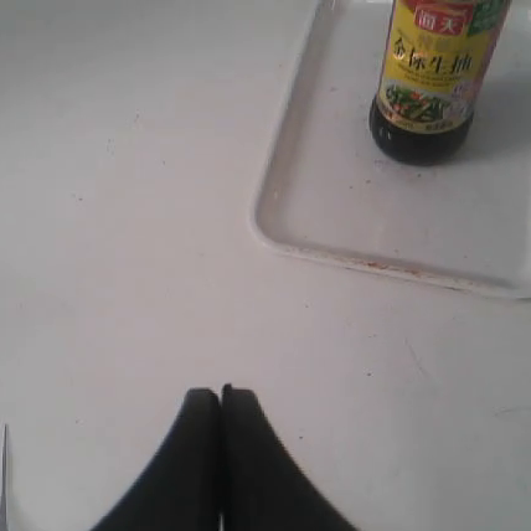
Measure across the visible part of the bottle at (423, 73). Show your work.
True span ≈ 5.8 cm
Edges: (384, 65), (481, 86)
Span in the image = √((481 − 384)² + (86 − 65)²) = 99 px
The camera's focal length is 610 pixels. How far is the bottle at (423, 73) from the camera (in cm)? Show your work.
Depth = focal length × true span / span in the image = 610 × 5.8 / 99 = 35.7 cm
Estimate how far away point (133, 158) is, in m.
0.45
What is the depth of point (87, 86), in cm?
49.4
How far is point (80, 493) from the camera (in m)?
0.33
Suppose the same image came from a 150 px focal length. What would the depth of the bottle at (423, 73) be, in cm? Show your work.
Depth = focal length × true span / span in the image = 150 × 5.8 / 99 = 8.8 cm
